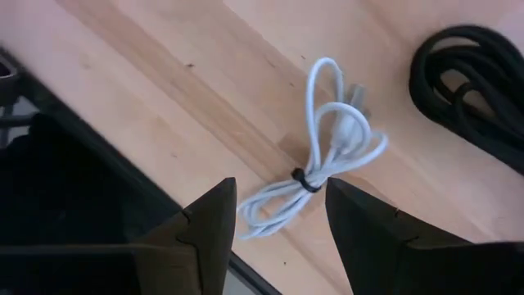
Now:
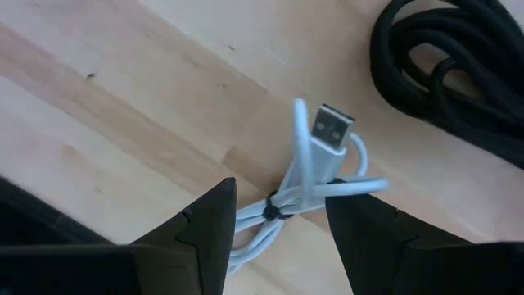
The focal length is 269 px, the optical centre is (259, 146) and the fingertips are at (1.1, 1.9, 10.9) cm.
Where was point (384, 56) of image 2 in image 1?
[420, 75]
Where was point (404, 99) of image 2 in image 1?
[433, 109]
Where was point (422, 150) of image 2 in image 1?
[442, 152]
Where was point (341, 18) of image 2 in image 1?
[392, 44]
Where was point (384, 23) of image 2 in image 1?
[424, 51]
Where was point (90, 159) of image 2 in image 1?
[174, 131]
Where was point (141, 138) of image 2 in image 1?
[218, 118]
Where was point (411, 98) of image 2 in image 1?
[438, 109]
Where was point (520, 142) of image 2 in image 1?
[520, 151]
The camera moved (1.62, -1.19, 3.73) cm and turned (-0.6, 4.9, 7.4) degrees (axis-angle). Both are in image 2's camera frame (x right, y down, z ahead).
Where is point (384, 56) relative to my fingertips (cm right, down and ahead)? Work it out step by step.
Same point in image 1: (420, 75)
Lens distortion: small
With the camera's turn undone = (420, 75) rotated by (0.6, -4.9, -7.4) degrees = (381, 57)
Shift in x = 381 - 384 = -3 px, too small to triangulate
Estimated depth ~ 9.2 cm
Right of the camera = (x - centre x) * depth / focal length = (384 - 259) * 9.2 / 269 = 4.3 cm
Down from the camera = (y - centre y) * depth / focal length = (56 - 146) * 9.2 / 269 = -3.1 cm
From the fingertips = (right, down, depth) - fingertips = (4.3, -3.1, 9.2) - (1.1, 1.9, 10.9) = (3.2, -5.0, -1.7) cm
Between the fingers? no
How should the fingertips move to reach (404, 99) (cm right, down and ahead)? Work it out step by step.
Same point in image 1: (433, 109)
Lens distortion: small
With the camera's turn undone = (433, 109) rotated by (0.6, -4.9, -7.4) degrees = (396, 88)
Shift in y = 88 - 99 = -11 px
Pixels from centre = 88 - 146 = -58 px
Depth = (focal length * move down - pixels from centre * move ahead) / shift = (269 * (-1.19) - (-58) * 3.73) / (-11) = (-320.11 - (-216.34)) / (-11) = -103.77 / (-11) = 9.4 cm
Right of the camera = (x - centre x) * depth / focal length = (404 - 259) * 9.4 / 269 = 5.1 cm
Down from the camera = (y - centre y) * depth / focal length = (99 - 146) * 9.4 / 269 = -1.6 cm
From the fingertips = (right, down, depth) - fingertips = (5.1, -1.6, 9.4) - (1.1, 1.9, 10.9) = (4.0, -3.5, -1.5) cm
Between the fingers? no
